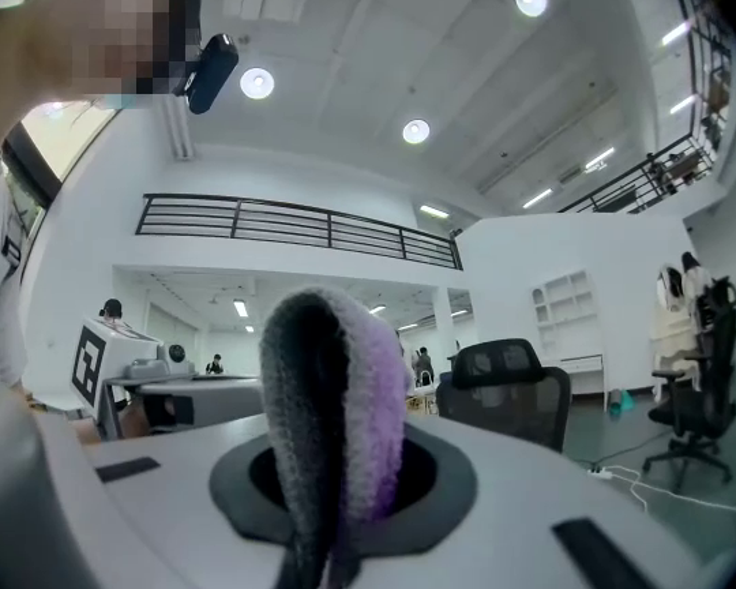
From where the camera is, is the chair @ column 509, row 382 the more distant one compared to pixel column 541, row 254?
No

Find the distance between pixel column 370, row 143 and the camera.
~4.1m

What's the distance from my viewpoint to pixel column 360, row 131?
~3.8m

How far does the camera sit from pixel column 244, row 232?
~2.6m

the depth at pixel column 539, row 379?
~0.5m

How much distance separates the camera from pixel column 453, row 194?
~5.1m

